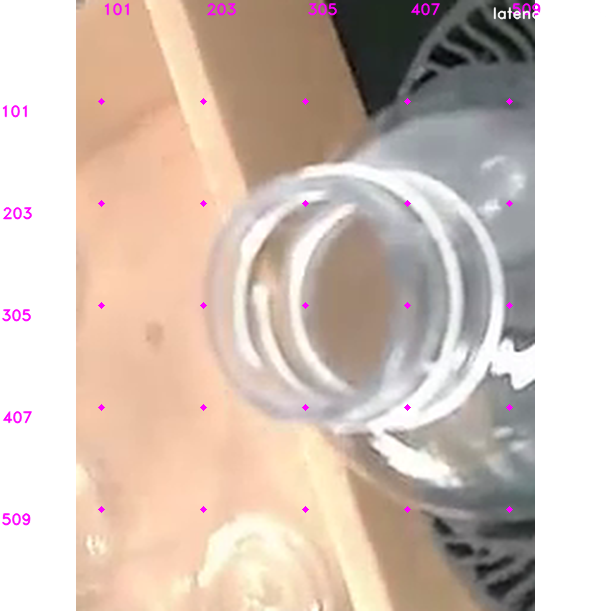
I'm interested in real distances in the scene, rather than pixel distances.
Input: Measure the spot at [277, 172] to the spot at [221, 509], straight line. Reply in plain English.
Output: ~9.2 cm
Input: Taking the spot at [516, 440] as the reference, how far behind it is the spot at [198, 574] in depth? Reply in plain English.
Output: About 14.0 cm.
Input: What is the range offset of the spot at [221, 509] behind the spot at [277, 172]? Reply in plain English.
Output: That's about 6.0 cm.
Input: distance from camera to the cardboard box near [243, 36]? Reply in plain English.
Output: Its depth is about 18.8 cm.
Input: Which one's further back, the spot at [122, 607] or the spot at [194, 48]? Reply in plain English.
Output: It's the spot at [122, 607].
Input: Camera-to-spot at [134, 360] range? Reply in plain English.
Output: It's 25.1 cm away.
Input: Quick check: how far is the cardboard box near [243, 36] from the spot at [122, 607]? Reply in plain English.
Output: Roughly 14.3 cm.
